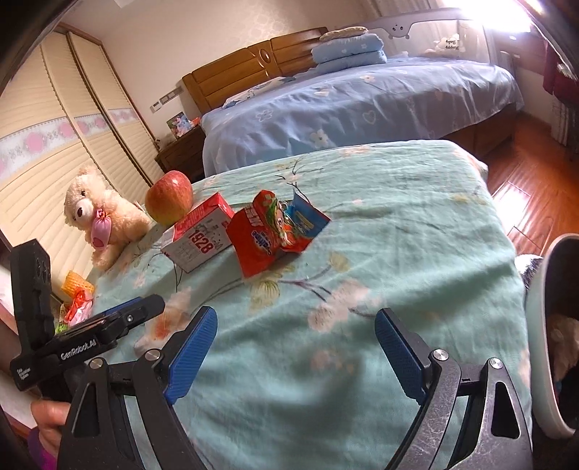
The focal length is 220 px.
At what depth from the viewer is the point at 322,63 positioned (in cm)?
120.0

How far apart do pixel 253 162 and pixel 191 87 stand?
2.127 meters

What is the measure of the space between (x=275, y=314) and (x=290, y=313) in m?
0.011

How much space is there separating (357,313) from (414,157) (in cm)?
19.6

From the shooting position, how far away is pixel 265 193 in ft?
0.563

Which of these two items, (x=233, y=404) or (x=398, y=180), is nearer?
(x=233, y=404)

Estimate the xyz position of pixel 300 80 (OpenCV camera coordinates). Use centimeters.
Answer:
(5.2, -127.9, 134.0)

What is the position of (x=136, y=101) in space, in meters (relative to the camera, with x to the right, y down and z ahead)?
(-1.657, -1.546, 1.504)

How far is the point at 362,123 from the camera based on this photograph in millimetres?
441

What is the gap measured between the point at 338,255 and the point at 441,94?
2.285 ft

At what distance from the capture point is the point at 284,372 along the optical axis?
122 mm

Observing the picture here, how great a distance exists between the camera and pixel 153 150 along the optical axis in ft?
5.791

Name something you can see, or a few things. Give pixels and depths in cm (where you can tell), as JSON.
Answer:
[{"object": "apple", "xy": [169, 197], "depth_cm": 30.0}, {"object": "cream teddy bear", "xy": [102, 213]}, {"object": "green floral bedspread", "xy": [416, 235], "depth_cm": 15.1}]

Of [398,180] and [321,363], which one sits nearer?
[321,363]

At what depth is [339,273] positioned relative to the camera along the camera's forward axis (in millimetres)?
158

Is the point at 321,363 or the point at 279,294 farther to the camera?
the point at 279,294

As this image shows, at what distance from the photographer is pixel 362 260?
15.7 centimetres

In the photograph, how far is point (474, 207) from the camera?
14.1 centimetres
